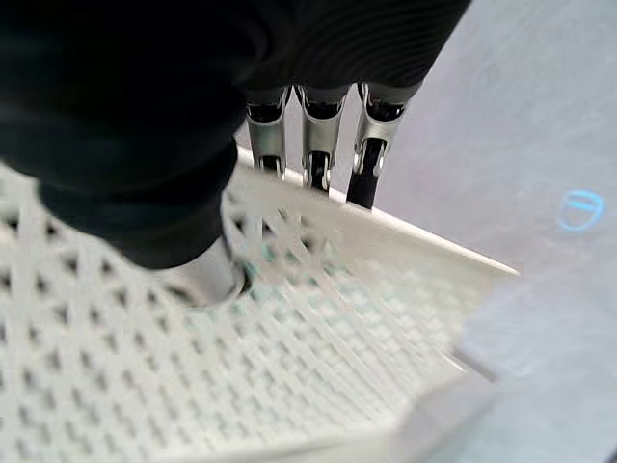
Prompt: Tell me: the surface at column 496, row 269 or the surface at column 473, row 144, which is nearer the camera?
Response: surface at column 496, row 269

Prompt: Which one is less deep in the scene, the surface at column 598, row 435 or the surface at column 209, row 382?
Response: surface at column 209, row 382

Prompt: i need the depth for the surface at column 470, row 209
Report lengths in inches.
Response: 18.7

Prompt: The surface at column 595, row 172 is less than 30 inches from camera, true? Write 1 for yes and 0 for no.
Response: 1

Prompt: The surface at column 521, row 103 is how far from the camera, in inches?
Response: 17.9

